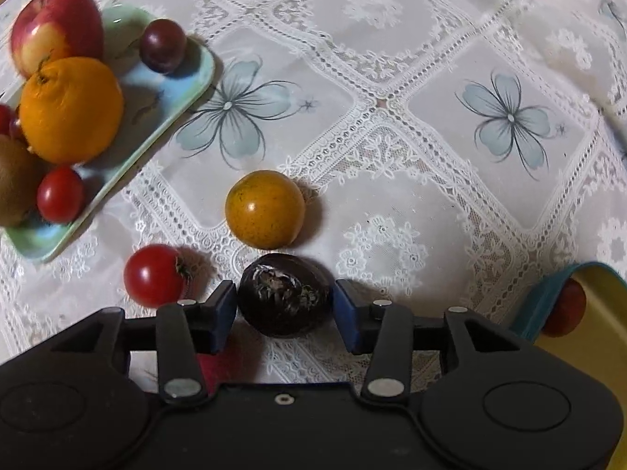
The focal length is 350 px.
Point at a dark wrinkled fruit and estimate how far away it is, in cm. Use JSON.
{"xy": [285, 301], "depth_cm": 12.9}
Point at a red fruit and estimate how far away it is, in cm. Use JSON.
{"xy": [563, 315], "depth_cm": 12.9}
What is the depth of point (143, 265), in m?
0.155
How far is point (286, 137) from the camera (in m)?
0.194
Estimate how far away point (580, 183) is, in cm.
17.6
